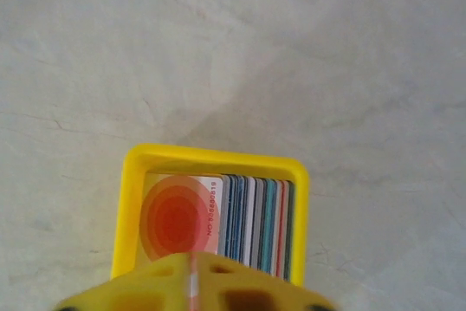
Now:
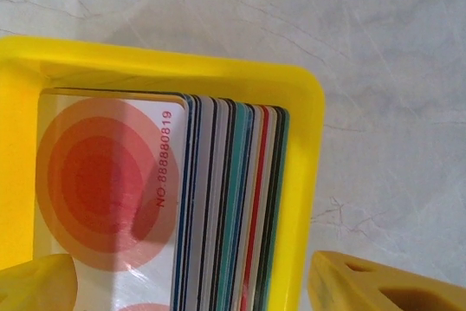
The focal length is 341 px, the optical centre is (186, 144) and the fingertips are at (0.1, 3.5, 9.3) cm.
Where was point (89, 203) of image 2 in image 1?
[169, 234]
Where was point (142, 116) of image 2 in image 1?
[200, 185]
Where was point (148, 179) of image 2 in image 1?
[203, 220]
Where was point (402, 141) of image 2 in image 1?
[367, 204]
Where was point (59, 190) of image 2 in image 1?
[153, 226]
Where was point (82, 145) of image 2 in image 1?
[168, 201]
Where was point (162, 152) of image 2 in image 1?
[210, 204]
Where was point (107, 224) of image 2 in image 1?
[179, 247]
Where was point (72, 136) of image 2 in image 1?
[162, 196]
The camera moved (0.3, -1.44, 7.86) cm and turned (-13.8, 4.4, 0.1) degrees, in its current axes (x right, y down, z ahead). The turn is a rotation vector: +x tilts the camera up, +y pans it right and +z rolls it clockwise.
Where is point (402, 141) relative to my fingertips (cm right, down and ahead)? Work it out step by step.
Same point in image 1: (367, 204)
Lens distortion: small
With the camera's turn undone = (367, 204) rotated by (13.8, -4.4, -0.1) degrees = (333, 120)
Parallax in x = 333 - 402 = -69 px
Pixels from centre = 333 - 186 = 147 px
Depth = (focal length * move right - pixels from centre * move ahead) / parallax = (341 * 0.3 - 147 * 7.86) / (-69) = (102.3 - 1155.42) / (-69) = -1053.12 / (-69) = 15.3 cm
Right of the camera = (x - centre x) * depth / focal length = (402 - 186) * 15.3 / 341 = 9.7 cm
Down from the camera = (y - centre y) * depth / focal length = (141 - 144) * 15.3 / 341 = -0.1 cm
Offset = (right, down, depth) - fingertips = (9.7, -0.1, 15.3) - (0.1, 3.5, 9.3) = (9.6, -3.6, 6.0) cm
Is that point where the fingertips would close? no
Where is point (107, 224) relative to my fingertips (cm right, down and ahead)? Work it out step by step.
Same point in image 1: (179, 247)
Lens distortion: small
With the camera's turn undone = (179, 247) rotated by (13.8, -4.4, -0.1) degrees = (154, 162)
Parallax in y = 162 - 224 = -62 px
Pixels from centre = 162 - 144 = 18 px
Depth = (focal length * move down - pixels from centre * move ahead) / parallax = (341 * (-1.44) - 18 * 7.86) / (-62) = (-491.04 - 141.48) / (-62) = -632.52 / (-62) = 10.2 cm
Right of the camera = (x - centre x) * depth / focal length = (107 - 186) * 10.2 / 341 = -2.4 cm
Down from the camera = (y - centre y) * depth / focal length = (224 - 144) * 10.2 / 341 = 2.4 cm
Offset = (right, down, depth) - fingertips = (-2.4, 2.4, 10.2) - (0.1, 3.5, 9.3) = (-2.5, -1.1, 0.9) cm
Is that point where the fingertips would close? maybe
